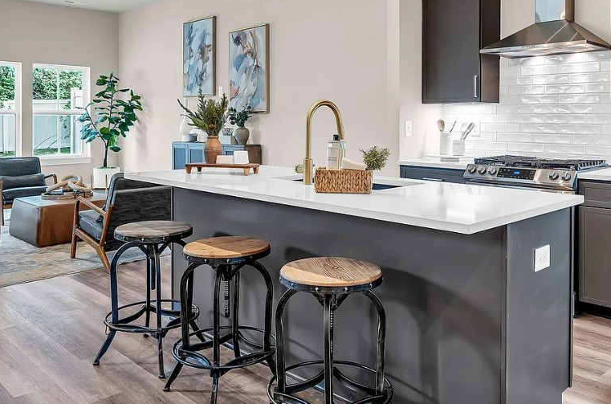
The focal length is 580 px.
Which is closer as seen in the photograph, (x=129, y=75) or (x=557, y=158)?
(x=557, y=158)

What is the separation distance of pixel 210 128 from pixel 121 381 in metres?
1.46

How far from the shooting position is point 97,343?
10.9 ft

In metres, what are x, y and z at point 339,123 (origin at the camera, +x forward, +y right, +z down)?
(2.59, 0.15, -0.36)

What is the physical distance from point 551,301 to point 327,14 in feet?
14.0

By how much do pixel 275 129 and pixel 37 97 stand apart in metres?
4.31

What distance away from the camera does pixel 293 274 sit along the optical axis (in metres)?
2.12

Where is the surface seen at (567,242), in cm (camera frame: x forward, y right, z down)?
(237, 107, 17)

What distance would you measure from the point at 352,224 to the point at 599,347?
67.3 inches

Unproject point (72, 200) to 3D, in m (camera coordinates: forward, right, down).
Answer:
(6.00, -2.35, -0.03)

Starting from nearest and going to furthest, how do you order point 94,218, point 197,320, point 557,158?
1. point 197,320
2. point 557,158
3. point 94,218

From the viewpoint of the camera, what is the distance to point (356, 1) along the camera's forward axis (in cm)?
547

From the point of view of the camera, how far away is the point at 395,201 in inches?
89.7

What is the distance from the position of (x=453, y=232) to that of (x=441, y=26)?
115 inches

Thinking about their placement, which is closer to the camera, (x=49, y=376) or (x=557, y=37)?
(x=49, y=376)

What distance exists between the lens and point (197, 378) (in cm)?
287

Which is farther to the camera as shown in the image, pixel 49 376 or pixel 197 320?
pixel 197 320

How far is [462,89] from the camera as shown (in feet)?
14.7

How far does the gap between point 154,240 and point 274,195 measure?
2.50 ft

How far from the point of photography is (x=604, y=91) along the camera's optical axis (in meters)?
3.95

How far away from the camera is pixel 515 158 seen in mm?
4139

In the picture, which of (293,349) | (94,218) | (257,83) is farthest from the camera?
(257,83)

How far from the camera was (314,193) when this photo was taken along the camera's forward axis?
2515mm
